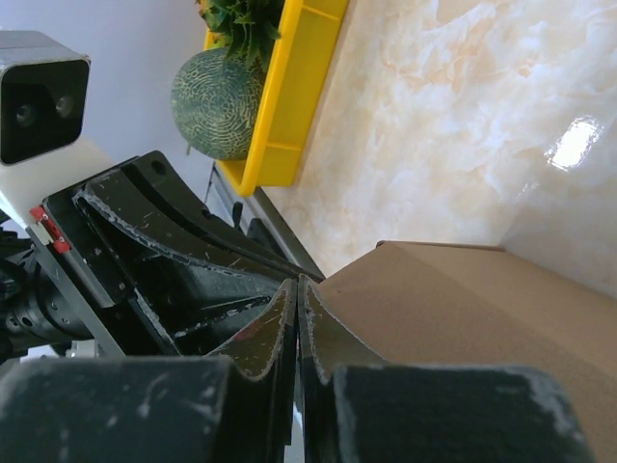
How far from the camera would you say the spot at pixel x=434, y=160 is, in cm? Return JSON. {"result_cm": 25.8}
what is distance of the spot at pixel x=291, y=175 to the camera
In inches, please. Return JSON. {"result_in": 16.3}
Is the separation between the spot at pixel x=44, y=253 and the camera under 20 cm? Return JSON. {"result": true}
